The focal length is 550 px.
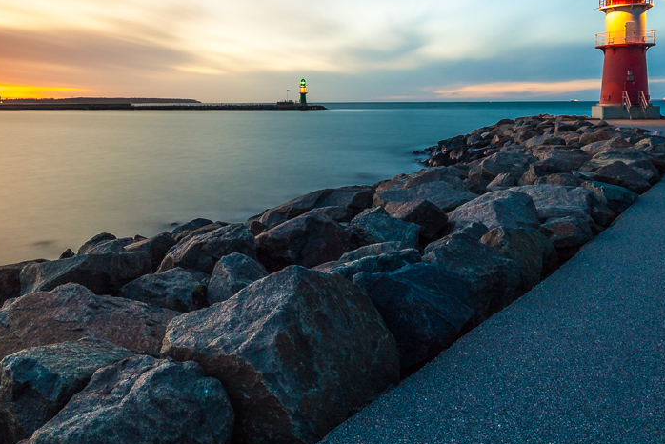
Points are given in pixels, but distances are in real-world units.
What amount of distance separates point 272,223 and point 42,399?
6067 millimetres

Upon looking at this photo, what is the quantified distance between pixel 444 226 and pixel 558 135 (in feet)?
41.9

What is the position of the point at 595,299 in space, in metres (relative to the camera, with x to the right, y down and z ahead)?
(1.67, 0.49, 3.96)

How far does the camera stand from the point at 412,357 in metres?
3.05

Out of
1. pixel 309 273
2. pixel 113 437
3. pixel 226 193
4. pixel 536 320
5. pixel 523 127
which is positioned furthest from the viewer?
pixel 523 127

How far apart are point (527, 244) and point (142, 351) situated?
3.00 meters

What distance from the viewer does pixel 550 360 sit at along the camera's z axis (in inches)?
120

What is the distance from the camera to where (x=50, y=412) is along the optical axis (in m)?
2.25

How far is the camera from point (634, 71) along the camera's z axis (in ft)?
89.7

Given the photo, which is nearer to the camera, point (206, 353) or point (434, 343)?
point (206, 353)

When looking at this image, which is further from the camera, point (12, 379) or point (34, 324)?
point (34, 324)

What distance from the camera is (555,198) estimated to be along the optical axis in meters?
6.39

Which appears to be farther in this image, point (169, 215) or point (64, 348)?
point (169, 215)

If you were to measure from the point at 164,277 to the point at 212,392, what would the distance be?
2366 millimetres

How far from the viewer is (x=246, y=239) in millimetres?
5125

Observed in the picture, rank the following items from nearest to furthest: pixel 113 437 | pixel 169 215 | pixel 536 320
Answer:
pixel 113 437 < pixel 536 320 < pixel 169 215

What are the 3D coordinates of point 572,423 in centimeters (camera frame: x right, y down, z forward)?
(95, 82, 250)

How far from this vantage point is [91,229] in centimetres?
1120

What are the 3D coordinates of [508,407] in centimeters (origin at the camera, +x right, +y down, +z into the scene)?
(73, 80, 259)

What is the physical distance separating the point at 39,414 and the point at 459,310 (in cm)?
228

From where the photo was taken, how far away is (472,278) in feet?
12.4

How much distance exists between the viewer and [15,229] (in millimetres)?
11006

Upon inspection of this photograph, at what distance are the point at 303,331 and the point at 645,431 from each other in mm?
1398
